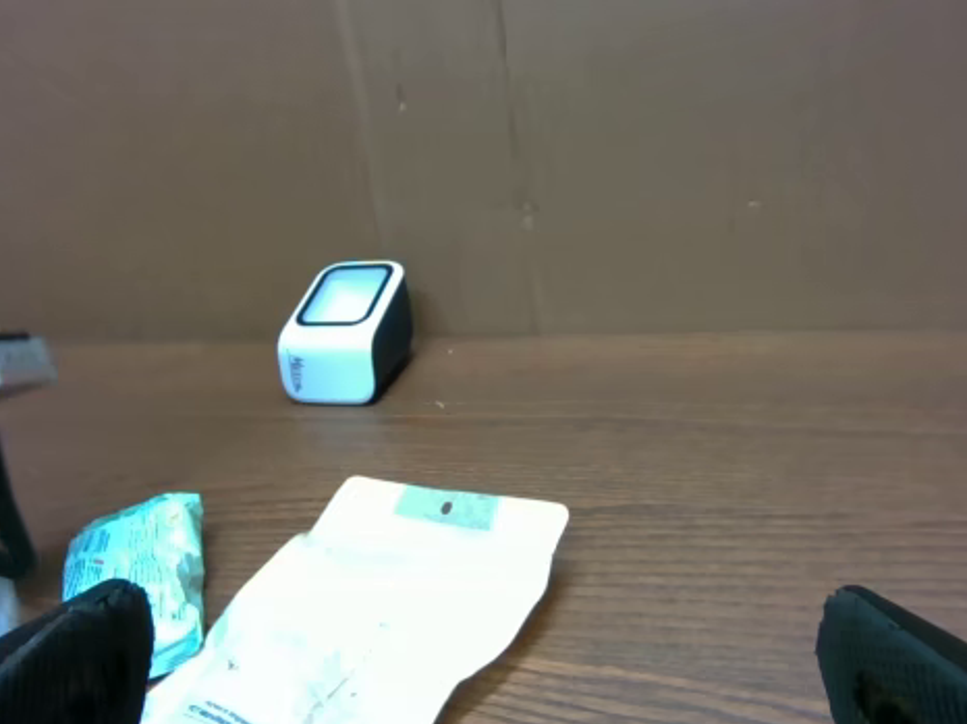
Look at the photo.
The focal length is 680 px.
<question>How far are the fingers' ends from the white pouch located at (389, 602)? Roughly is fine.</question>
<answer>25 cm</answer>
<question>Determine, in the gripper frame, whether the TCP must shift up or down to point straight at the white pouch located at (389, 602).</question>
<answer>down</answer>
